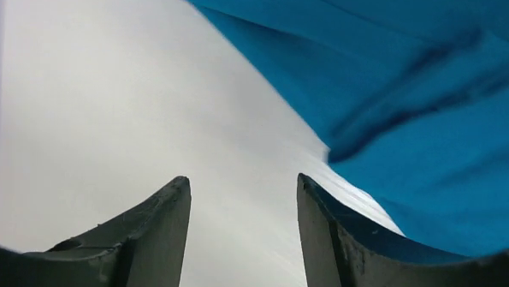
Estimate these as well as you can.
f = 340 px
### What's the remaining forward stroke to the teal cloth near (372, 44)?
Around 0.068 m

